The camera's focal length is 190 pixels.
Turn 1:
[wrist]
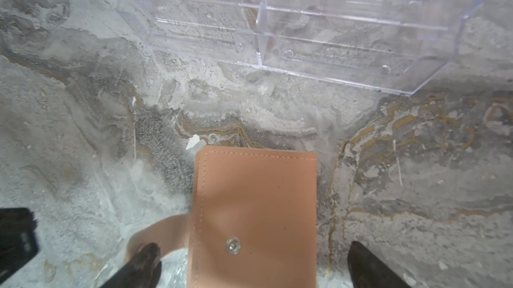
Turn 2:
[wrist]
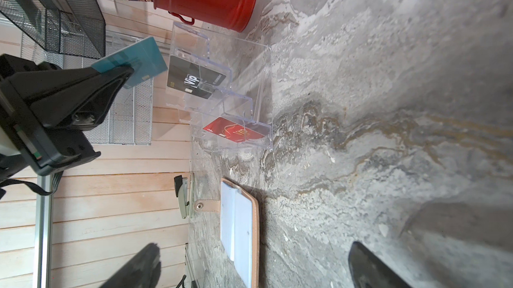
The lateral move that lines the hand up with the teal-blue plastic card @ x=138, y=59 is 106 mm to the left.
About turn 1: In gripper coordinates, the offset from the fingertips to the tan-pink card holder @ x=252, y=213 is 1 mm to the right, 5 mm up and 20 mm forward.
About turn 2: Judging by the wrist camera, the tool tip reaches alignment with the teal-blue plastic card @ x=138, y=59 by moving up.
